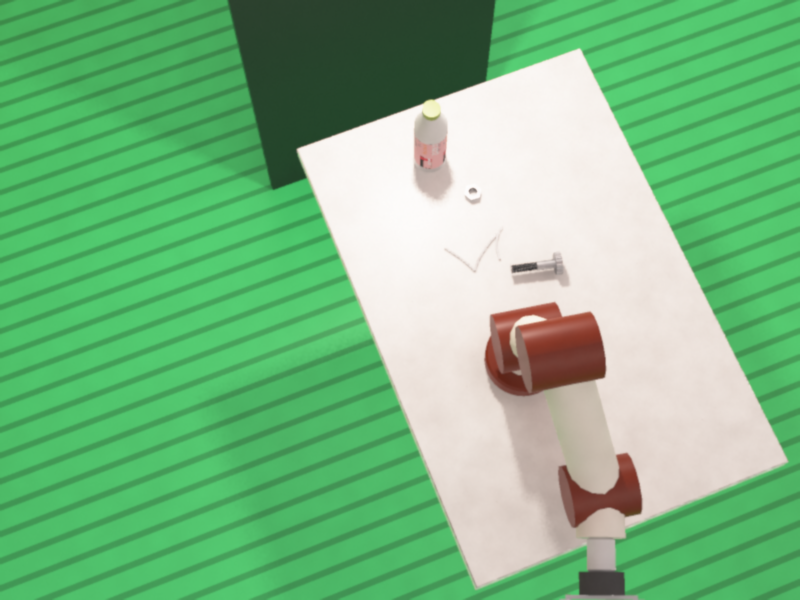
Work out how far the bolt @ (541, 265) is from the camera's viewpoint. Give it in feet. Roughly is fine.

7 ft

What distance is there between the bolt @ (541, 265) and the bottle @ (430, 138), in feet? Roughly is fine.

1 ft

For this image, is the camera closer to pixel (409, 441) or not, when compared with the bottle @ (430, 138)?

no

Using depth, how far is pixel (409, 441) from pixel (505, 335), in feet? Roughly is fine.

3 ft

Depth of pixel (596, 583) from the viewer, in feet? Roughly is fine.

6 ft

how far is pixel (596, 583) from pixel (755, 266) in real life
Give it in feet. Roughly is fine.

5 ft

